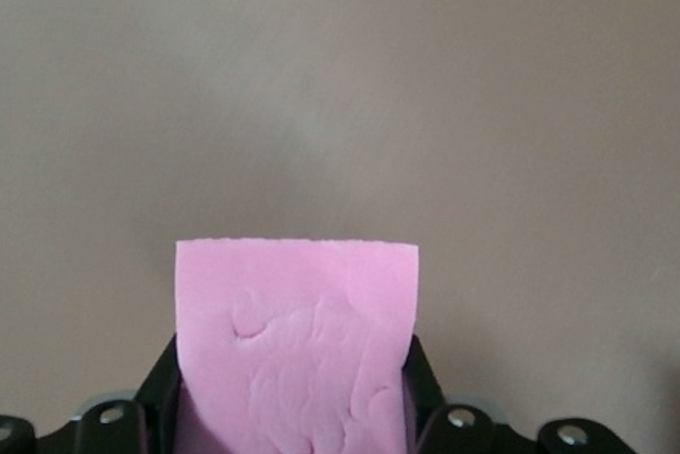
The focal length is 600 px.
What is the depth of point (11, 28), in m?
0.319
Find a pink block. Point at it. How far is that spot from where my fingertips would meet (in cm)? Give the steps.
Where the fingertips would meet: pixel (296, 384), depth: about 16.4 cm
Pink block: pixel (293, 328), depth: about 13.8 cm
Ahead = object depth - fingertip depth = 13.8 - 16.4 = -2.6 cm
Right of the fingertips: about 0.1 cm
Down from the fingertips: about -2.3 cm
Distance = sqrt(ahead^2 + right^2 + down^2) = sqrt((-2.6)^2 + 0.1^2 + (-2.3)^2) = 3.5 cm
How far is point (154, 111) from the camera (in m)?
0.298
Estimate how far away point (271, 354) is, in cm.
13.7
